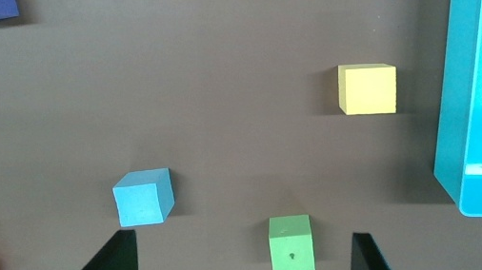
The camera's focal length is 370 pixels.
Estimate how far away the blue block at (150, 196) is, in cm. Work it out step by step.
Actual size ≈ 8.1 cm
Opposite edges: (115, 201), (173, 194)
Size in the image = √((173 − 115)² + (201 − 194)²) = 58 px
Depth = focal length × actual size / size in the image = 370 × 8.1 / 58 = 51.7 cm
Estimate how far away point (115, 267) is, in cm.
12.9
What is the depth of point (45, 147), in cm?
55.1
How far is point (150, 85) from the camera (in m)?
0.53
